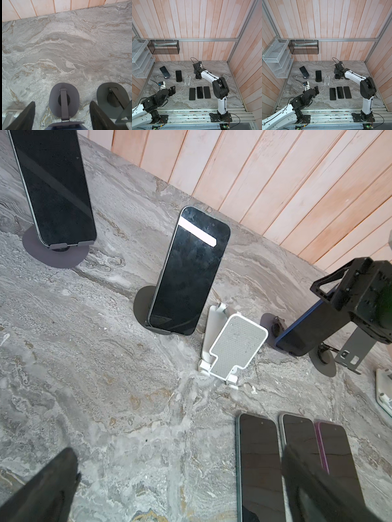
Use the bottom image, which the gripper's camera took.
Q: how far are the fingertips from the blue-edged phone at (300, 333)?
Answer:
0.366m.
